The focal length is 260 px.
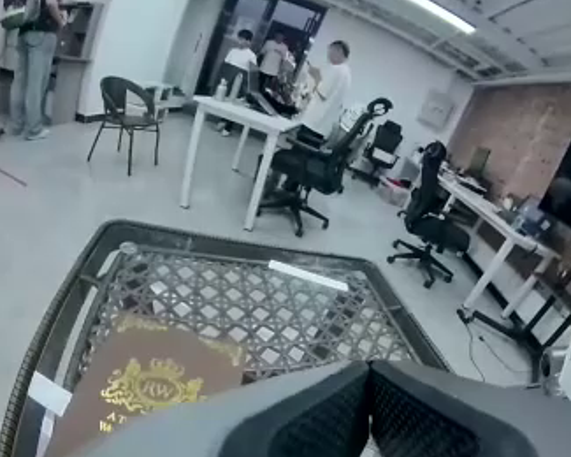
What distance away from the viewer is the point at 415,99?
3991 millimetres

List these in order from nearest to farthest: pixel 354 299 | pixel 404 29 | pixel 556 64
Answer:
1. pixel 354 299
2. pixel 556 64
3. pixel 404 29

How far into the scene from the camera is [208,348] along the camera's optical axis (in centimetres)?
28.8

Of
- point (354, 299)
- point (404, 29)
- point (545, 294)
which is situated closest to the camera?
point (354, 299)

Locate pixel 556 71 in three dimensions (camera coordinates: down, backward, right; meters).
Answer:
(-1.955, -1.784, 3.004)

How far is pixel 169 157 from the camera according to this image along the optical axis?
2.663 m

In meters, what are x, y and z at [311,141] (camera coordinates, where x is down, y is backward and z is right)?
(-0.771, -2.299, 0.211)

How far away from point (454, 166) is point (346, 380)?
4484 mm

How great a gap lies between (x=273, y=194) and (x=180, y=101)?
314.2 cm

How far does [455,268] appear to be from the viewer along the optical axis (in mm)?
2393

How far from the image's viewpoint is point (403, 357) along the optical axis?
403 mm

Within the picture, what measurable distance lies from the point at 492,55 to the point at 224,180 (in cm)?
406.9

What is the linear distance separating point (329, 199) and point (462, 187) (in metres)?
1.567

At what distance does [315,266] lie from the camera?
1.948 feet

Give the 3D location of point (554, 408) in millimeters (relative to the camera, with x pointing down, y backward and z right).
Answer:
(52, -40, 70)

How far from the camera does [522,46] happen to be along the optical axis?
2121 millimetres

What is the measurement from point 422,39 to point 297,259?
15.413ft

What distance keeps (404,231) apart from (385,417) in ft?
10.275

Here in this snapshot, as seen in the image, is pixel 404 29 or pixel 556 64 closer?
pixel 556 64

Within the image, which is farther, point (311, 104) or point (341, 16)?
point (341, 16)

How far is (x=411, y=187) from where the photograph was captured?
3797mm

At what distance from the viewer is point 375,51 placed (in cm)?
387.6

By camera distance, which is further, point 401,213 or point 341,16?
point 341,16
